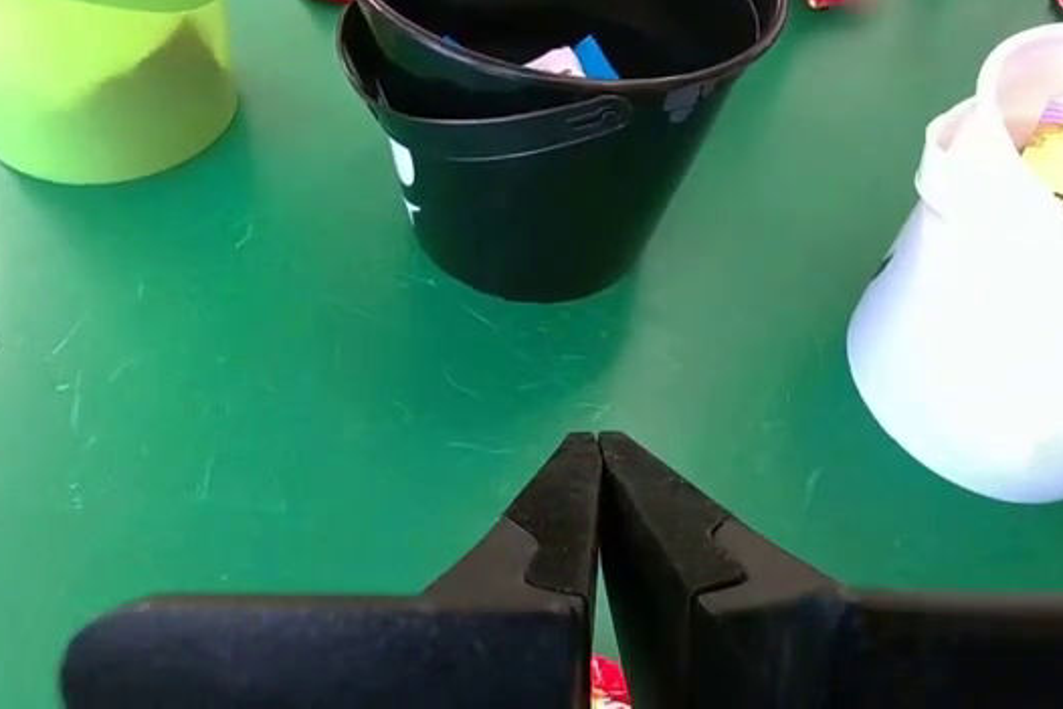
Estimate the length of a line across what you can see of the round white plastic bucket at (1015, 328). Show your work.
Physical size ≈ 16.2 cm
Opposite edges: (1015, 37), (1015, 499)
Apparent size = 499 - 37 = 462 px
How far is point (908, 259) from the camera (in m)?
0.232
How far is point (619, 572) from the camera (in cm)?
8.6
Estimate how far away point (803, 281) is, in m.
0.299
